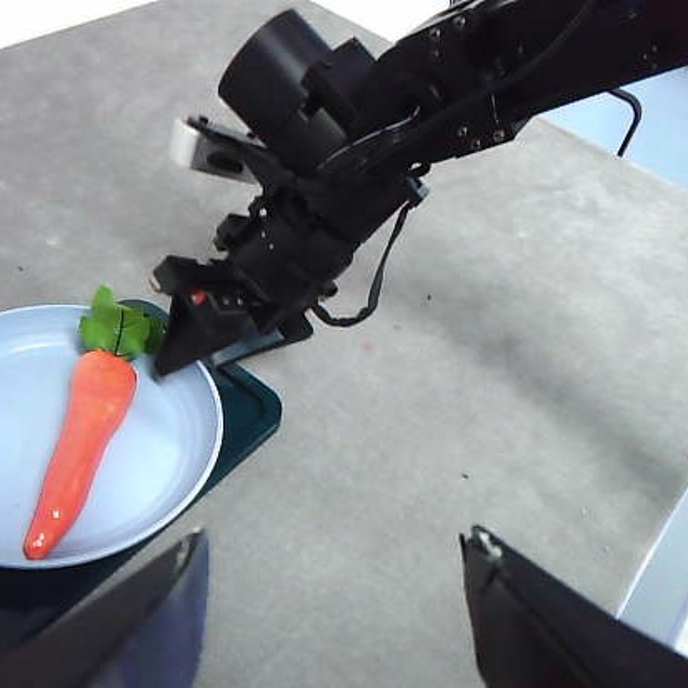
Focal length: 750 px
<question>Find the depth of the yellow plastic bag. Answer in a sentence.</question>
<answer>I can't see the yellow plastic bag here.</answer>
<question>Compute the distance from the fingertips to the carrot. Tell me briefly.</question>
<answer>My estimate: 37.7 cm.</answer>
